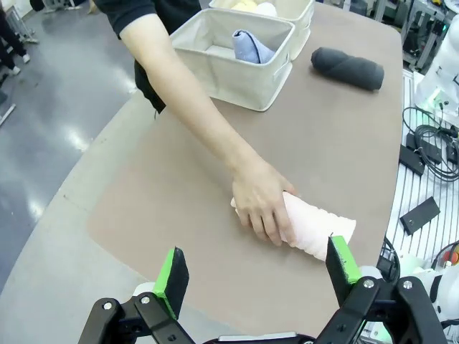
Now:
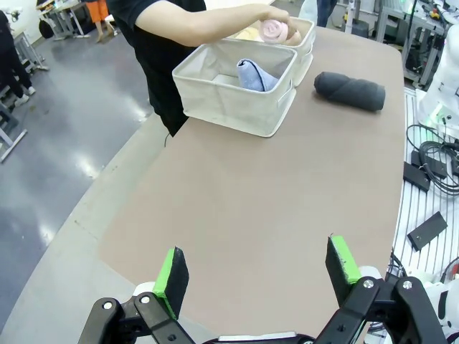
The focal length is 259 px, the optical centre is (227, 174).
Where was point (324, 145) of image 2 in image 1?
[319, 121]
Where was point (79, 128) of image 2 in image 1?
[69, 101]
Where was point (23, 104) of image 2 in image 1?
[13, 77]
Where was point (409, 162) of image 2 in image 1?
[404, 144]
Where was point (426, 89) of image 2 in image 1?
[424, 73]
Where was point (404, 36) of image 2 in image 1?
[403, 18]
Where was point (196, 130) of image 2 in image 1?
hidden
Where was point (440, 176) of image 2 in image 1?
[435, 161]
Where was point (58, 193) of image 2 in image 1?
[47, 168]
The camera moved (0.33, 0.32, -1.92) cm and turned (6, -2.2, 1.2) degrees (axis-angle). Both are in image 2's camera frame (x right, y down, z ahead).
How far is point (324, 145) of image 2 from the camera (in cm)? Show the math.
Match in image 1: (319, 121)
Lens distortion: too large to triangulate
Estimated depth ≈ 61.9 cm
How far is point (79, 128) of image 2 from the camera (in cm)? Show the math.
Match in image 1: (69, 101)
Lens distortion: too large to triangulate
Estimated depth ≈ 217.4 cm
